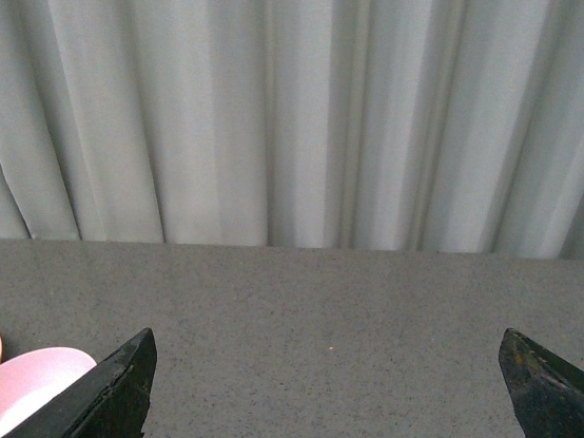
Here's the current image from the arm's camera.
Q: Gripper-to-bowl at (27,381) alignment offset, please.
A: 26.9cm to the left, 26.0cm down
